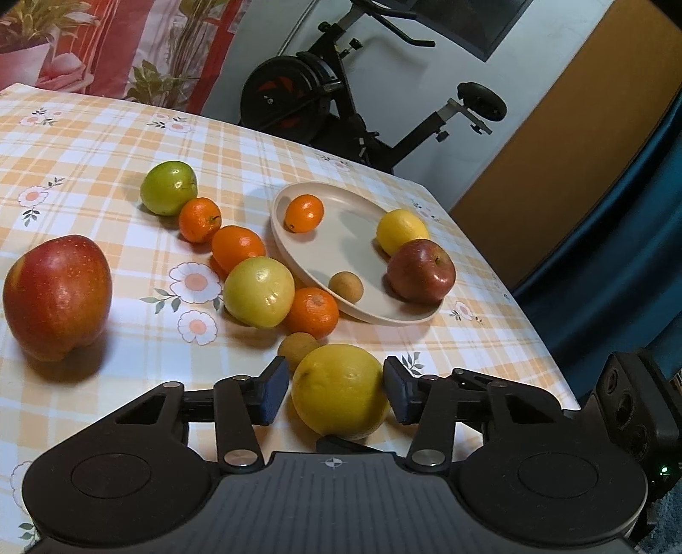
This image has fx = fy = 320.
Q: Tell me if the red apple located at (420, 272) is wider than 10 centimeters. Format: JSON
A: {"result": false}
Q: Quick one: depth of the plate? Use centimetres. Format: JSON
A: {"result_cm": 32.7}
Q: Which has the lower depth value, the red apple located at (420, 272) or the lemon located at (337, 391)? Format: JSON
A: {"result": "lemon"}
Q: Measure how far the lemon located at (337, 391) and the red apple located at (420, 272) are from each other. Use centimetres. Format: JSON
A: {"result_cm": 16.6}
